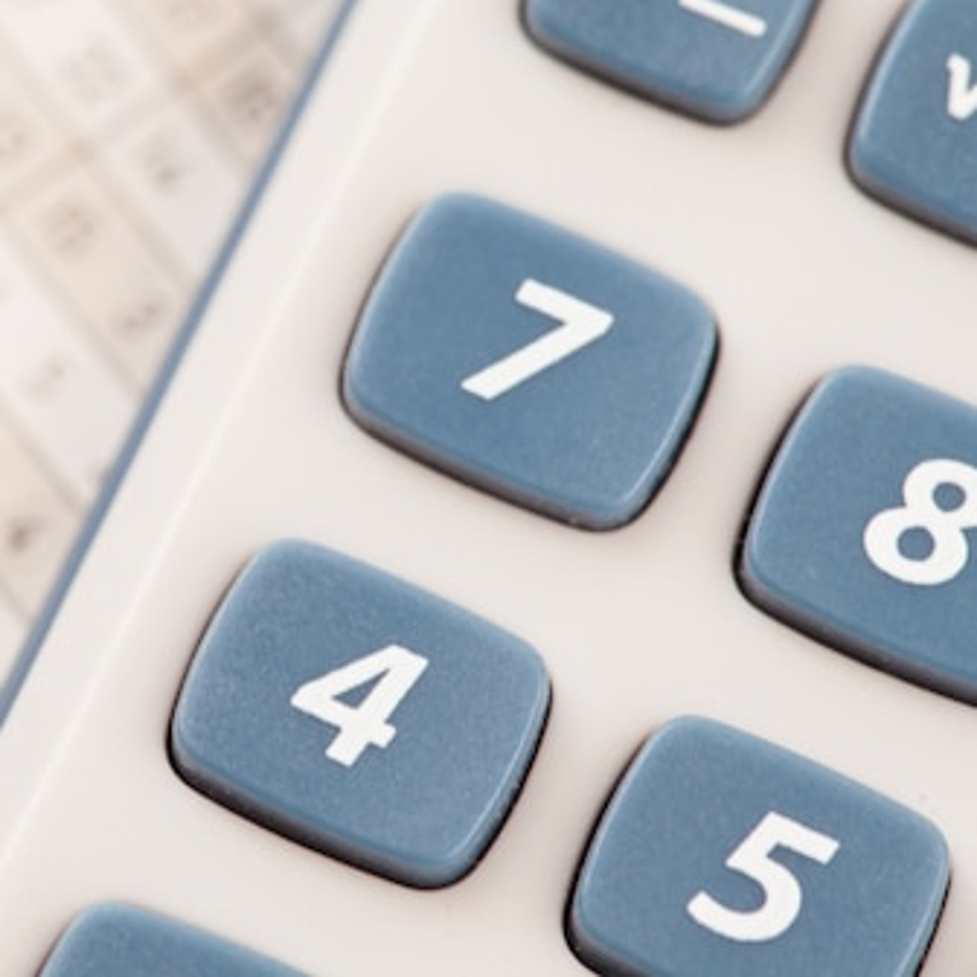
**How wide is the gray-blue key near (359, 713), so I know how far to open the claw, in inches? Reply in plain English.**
The span of the gray-blue key near (359, 713) from edge to edge is 0.5 inches.

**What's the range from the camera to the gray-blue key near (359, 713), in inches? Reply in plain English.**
The distance between the lens and the gray-blue key near (359, 713) is 5.2 inches.

